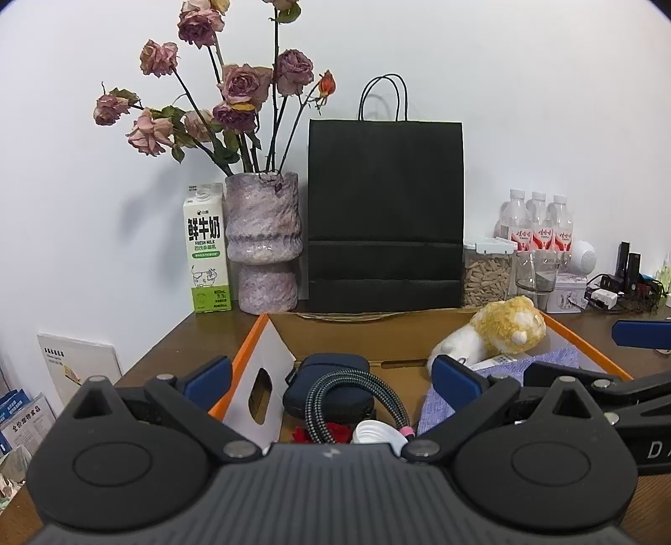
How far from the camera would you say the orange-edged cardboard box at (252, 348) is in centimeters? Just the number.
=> 27.5
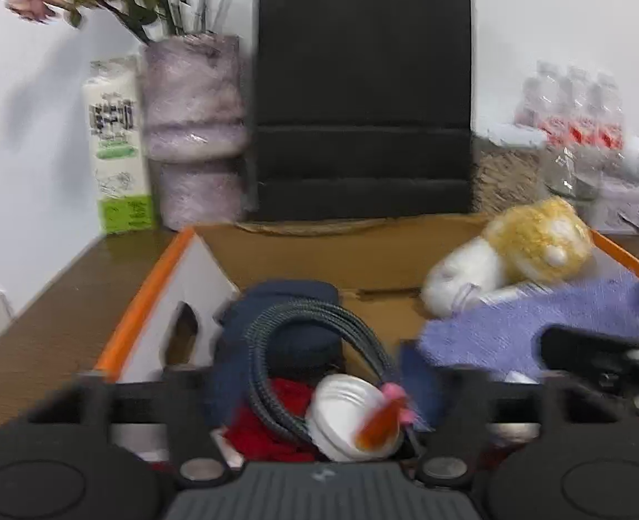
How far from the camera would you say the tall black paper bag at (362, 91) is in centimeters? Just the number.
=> 44.2
